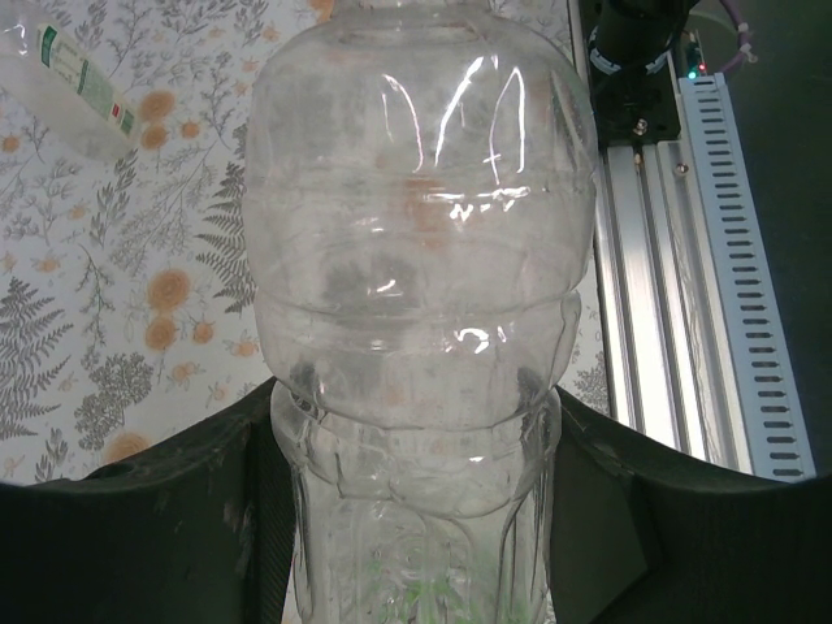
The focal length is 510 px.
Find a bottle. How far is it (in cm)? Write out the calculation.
Location: (47, 72)
Endpoints: (30, 111), (85, 56)
Size in pixels = √((85 − 30)² + (111 − 56)²) = 78 px
Real size ≈ 6.9 cm
Depth = focal length × real size / size in pixels = 510 × 6.9 / 78 = 45.1 cm
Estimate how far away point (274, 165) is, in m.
0.081
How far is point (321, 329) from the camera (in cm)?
7.8
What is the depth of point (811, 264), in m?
0.397
